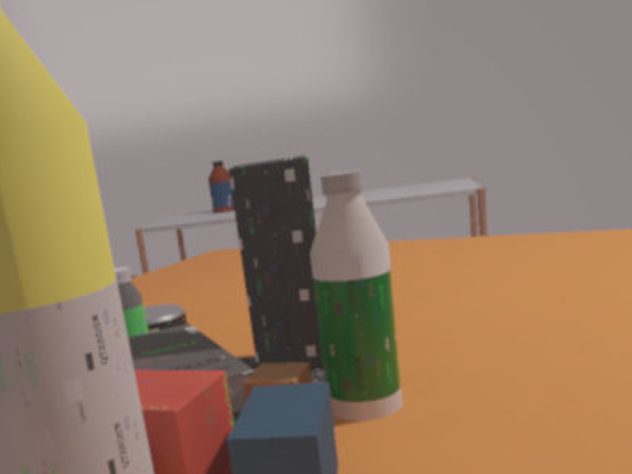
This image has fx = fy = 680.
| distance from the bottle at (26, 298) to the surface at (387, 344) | 29.0 cm. |
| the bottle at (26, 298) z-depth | 28.5 cm. |
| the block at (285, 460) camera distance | 35.3 cm. |
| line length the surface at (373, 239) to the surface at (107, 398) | 24.4 cm. |
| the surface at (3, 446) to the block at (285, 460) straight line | 14.5 cm. |
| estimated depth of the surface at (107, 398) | 31.1 cm. |
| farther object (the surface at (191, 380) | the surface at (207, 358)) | The surface at (207, 358). |
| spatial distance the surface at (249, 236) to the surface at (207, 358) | 11.5 cm. |
